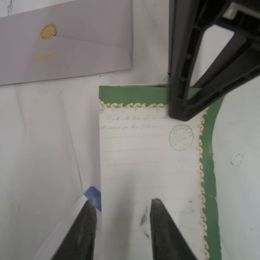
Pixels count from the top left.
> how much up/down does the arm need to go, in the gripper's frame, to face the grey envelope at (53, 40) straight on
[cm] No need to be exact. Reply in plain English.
To line the gripper up with the grey envelope at (53, 40) in its own frame, it must move 6 centimetres up.
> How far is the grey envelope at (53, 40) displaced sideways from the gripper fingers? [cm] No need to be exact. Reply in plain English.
With respect to the gripper tips, the lateral displacement of the grey envelope at (53, 40) is 9 centimetres to the left.
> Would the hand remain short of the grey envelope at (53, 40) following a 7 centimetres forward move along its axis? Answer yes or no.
yes
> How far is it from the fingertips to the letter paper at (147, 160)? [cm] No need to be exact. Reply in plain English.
The letter paper at (147, 160) lies roughly 4 centimetres from the fingertips.
